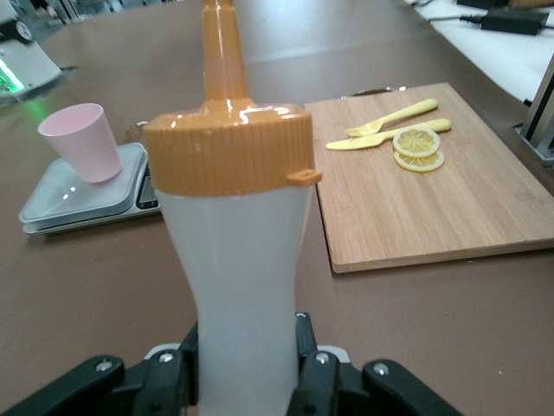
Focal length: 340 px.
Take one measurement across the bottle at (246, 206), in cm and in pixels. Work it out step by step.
Actual size ≈ 4.3 cm
Edge pixels: (165, 221), (310, 196)
Apparent size = √((310 - 165)² + (221 - 196)²) = 147 px
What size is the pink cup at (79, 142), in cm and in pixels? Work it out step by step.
Actual size ≈ 10.1 cm
Edge pixels: (66, 107), (94, 182)
Apparent size = √((94 - 66)² + (182 - 107)²) = 80 px
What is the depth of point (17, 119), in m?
0.736
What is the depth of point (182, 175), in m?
0.085
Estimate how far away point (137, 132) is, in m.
0.610
